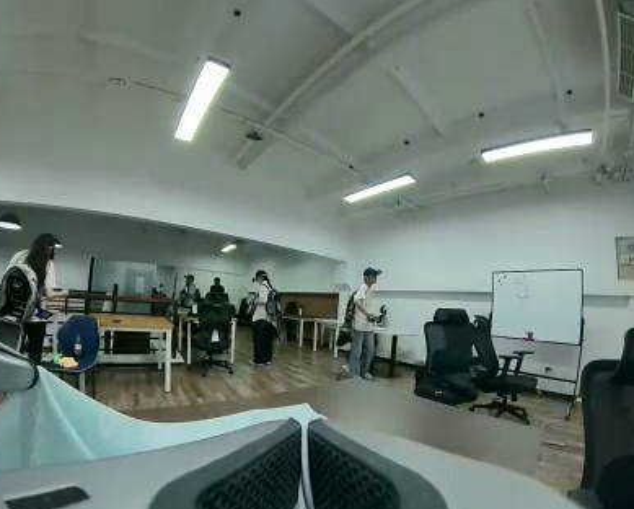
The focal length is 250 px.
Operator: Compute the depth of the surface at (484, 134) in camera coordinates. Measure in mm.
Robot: Depth: 2613 mm.
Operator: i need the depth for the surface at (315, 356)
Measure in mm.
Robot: The surface at (315, 356) sits about 4694 mm away.
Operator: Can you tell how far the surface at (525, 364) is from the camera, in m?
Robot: I'd say 2.714 m.
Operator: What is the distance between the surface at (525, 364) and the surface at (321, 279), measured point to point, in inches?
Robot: 187.2 in or so.
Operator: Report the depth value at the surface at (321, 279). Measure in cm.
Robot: About 638.6 cm.
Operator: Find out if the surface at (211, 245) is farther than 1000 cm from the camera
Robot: No
